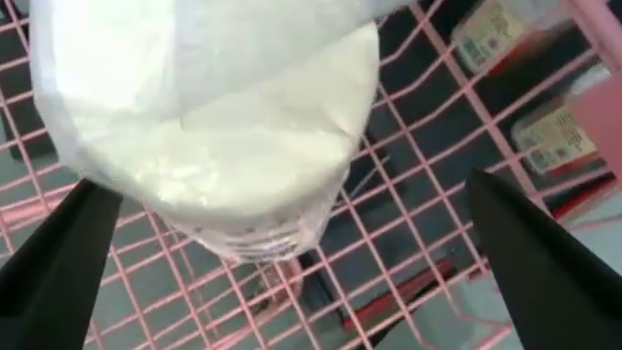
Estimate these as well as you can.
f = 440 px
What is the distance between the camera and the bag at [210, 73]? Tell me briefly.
Somewhere near 0.092 meters.

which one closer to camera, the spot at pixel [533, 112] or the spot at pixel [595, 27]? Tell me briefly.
The spot at pixel [595, 27], by the look of it.

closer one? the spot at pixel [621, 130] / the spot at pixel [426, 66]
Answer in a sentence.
The spot at pixel [621, 130] is closest.

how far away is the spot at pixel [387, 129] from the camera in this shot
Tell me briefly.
Looks like 0.394 meters.

